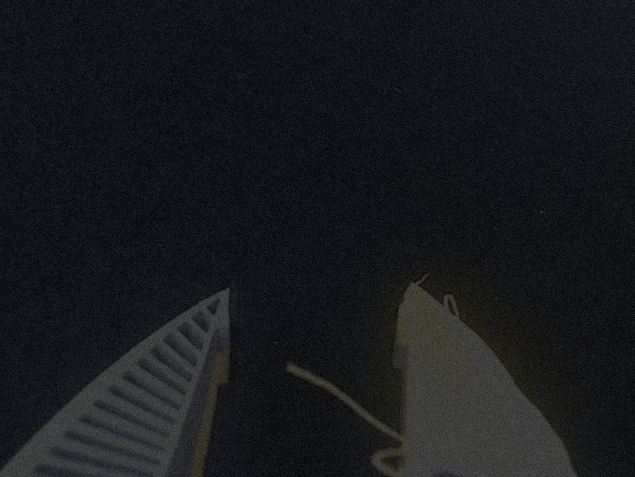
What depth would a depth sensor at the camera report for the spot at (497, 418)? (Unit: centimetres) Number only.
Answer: 9.3
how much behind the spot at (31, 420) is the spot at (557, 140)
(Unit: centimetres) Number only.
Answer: 9.3
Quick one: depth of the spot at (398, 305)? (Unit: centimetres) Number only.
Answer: 19.5
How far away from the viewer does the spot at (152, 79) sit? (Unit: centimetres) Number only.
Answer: 21.3
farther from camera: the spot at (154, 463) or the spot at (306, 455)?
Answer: spot at (306, 455)
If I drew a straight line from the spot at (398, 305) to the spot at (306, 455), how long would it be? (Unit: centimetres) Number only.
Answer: 5.8
